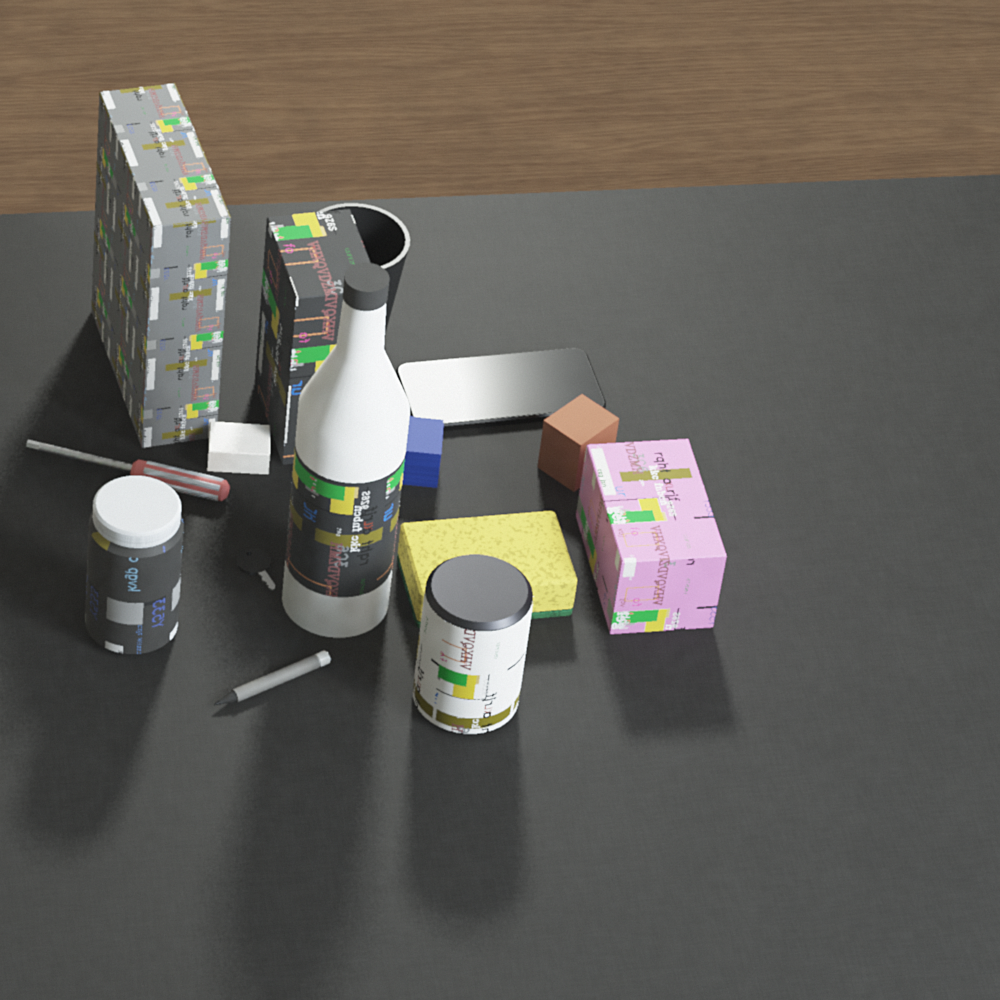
- How much distance separates the camera from the block at pixel (x=239, y=448), in feet? Just the number.
= 9
- Measure the bottle at pixel (x=347, y=473) to pixel (x=868, y=9), straight line. (Unit: feet) Just the number.
= 8
- I need the actual distance from the box at pixel (x=159, y=263) to the phone at pixel (x=498, y=387), not the on-screen one. (Unit: feet) Just the number.
= 1
- Give the depth of the bottle at pixel (x=347, y=473) relative to the camera. (Unit: feet) Just the number.
= 9
- What distance is the phone at pixel (x=498, y=387) from the camera at, in feet? Just the number.
= 10
- Distance of pixel (x=425, y=562) relative to pixel (x=205, y=67), in feet? Just the number.
= 6
- What's the distance to the box at pixel (x=159, y=263) from the camera position, in feet? Just the number.
= 9
